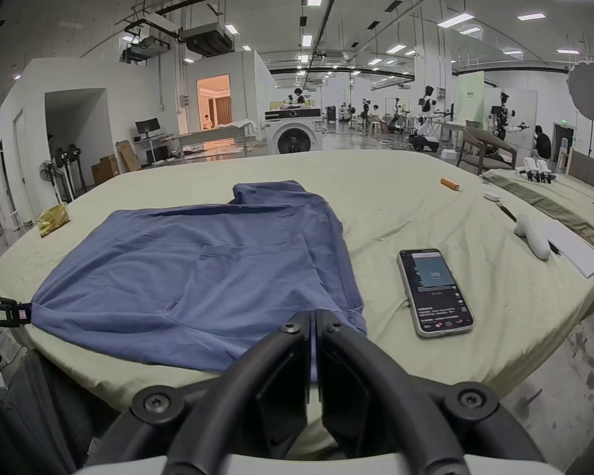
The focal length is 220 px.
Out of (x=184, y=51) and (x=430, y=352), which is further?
(x=184, y=51)

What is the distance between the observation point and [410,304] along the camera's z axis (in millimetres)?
237

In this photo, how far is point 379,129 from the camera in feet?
22.883

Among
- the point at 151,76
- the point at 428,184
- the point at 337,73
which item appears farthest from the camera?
the point at 337,73

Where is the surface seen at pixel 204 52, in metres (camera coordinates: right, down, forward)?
(-2.944, -5.379, 4.581)

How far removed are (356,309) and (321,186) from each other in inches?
17.82

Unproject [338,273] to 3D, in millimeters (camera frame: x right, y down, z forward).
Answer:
(57, 51, 297)

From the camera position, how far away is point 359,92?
6.616 metres

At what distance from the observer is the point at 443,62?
14.170 feet

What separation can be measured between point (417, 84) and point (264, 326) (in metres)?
8.175

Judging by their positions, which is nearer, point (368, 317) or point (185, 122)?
point (368, 317)

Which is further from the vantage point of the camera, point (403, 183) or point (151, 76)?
point (151, 76)

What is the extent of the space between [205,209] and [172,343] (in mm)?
356

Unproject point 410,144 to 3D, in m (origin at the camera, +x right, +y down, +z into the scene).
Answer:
(2.755, -2.251, 4.535)

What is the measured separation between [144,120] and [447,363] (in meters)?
6.964

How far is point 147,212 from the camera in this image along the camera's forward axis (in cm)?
53.3

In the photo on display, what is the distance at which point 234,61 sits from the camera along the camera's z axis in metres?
5.238

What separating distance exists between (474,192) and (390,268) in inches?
19.30

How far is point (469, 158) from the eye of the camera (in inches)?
67.14

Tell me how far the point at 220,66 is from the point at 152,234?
7.530 m

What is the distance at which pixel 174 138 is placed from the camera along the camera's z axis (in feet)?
6.426

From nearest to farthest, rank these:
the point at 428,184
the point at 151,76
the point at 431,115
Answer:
1. the point at 428,184
2. the point at 431,115
3. the point at 151,76

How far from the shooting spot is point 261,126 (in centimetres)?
652.5
